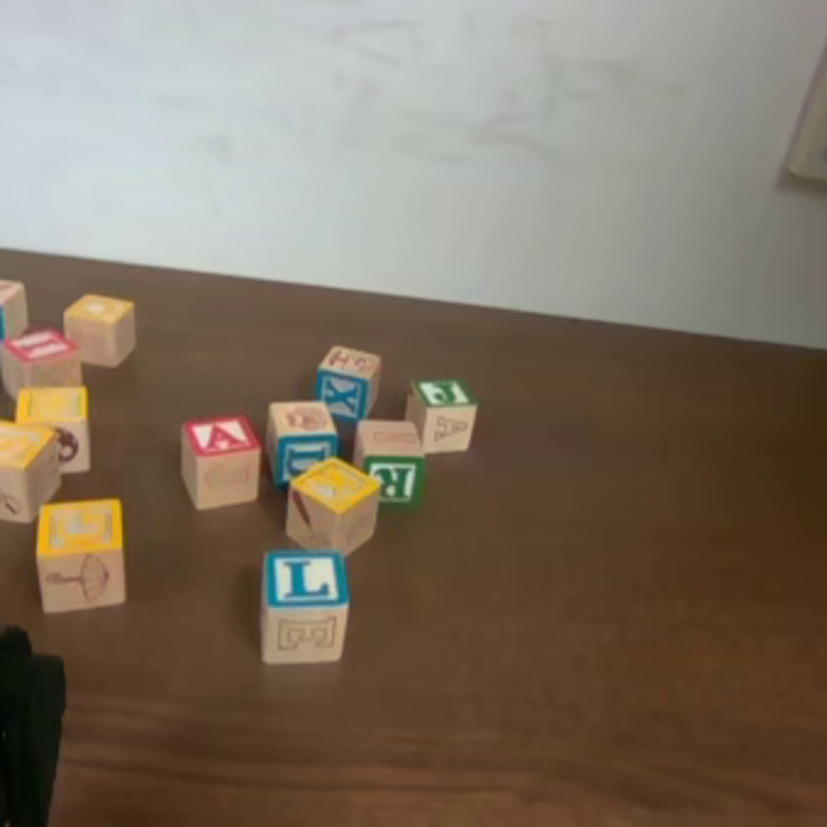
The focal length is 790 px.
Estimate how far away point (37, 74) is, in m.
0.55
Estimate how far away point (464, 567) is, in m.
0.37
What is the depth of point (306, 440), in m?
0.39
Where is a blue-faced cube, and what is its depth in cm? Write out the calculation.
Location: (301, 433)
Endpoints: (266, 445), (337, 441)
Span in the image = √((337 − 266)² + (445 − 441)²) = 71 px
Actual span ≈ 3.4 cm
Depth = focal length × actual span / span in the image = 790 × 3.4 / 71 = 37.8 cm
